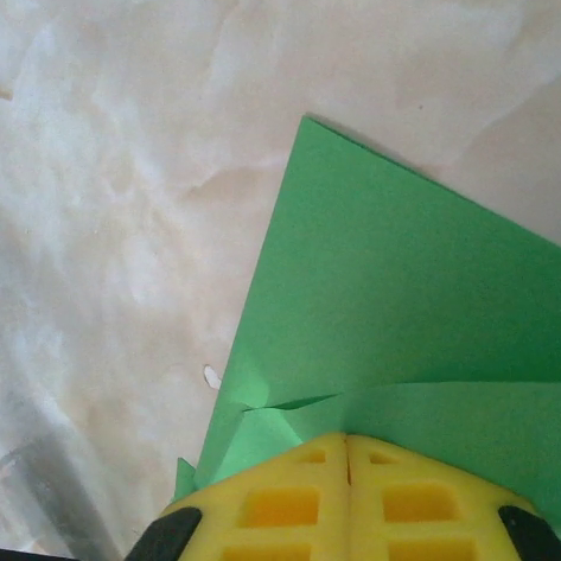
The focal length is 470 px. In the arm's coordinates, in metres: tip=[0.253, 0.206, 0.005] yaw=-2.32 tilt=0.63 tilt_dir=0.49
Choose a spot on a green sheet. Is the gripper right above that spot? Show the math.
Green sheet: pixel (410, 320)
Going straight down, the gripper lands at: (349, 457)
Error right in the image ≈ 0.012 m
Error up in the image ≈ 0.032 m
Image right, in the arm's axes = (cos(yaw), sin(yaw)) = (cos(-2.32), sin(-2.32)) = (-0.681, -0.732)
Image up, in the arm's axes = (-sin(yaw), cos(yaw)) = (0.732, -0.681)
Move = error right * image right + error up * image up = 0.012 * (-0.681, -0.732) + 0.032 * (0.732, -0.681) = (0.015, -0.031) m
New position = tip + move = (0.253, 0.206) + (0.015, -0.031) = (0.268, 0.175) m
Length of the move = sqrt(0.015^2 + (-0.031)^2) = 0.034 m
Lined up (within 0.02 m)? 0.034 >= 0.02, so no
